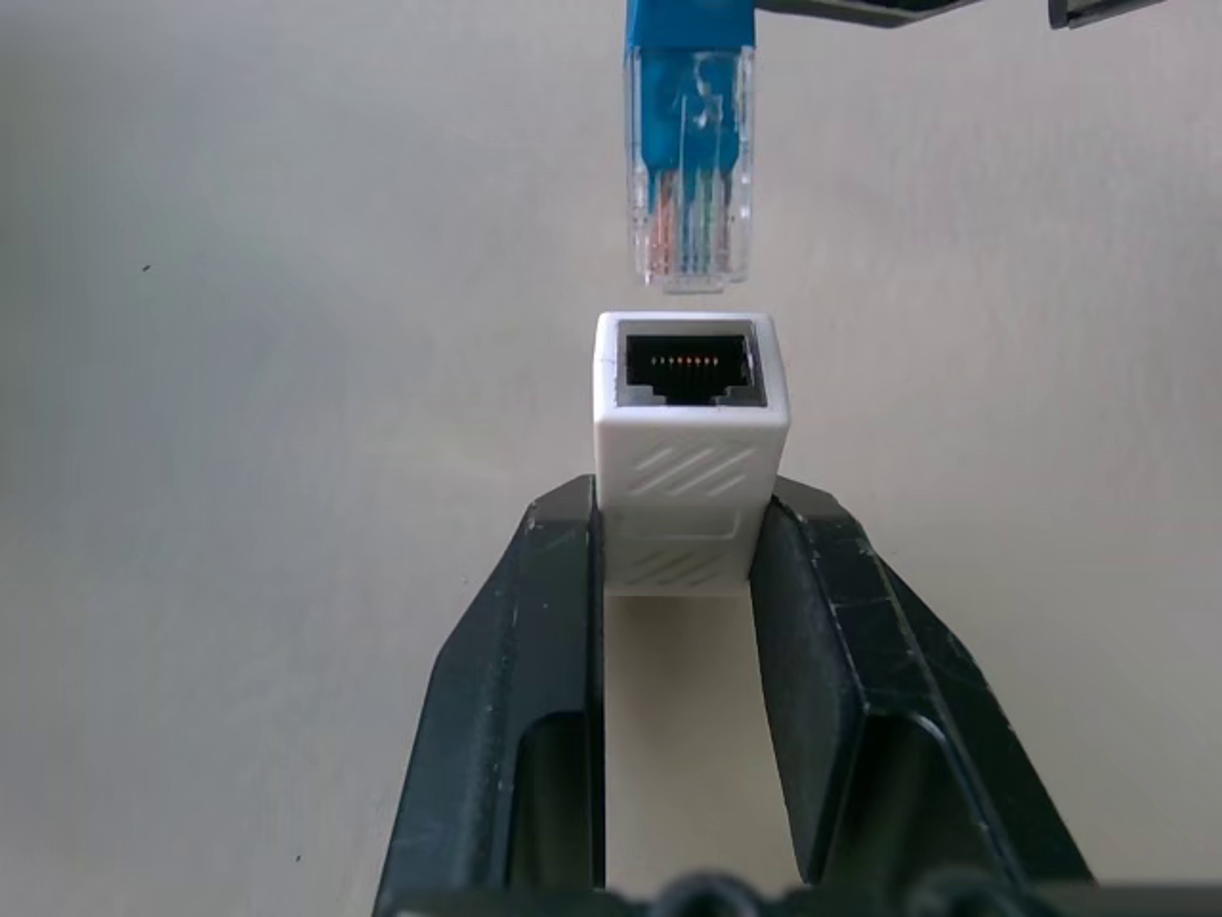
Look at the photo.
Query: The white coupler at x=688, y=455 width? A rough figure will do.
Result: 20 mm
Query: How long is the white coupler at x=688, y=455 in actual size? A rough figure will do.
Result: 36 mm
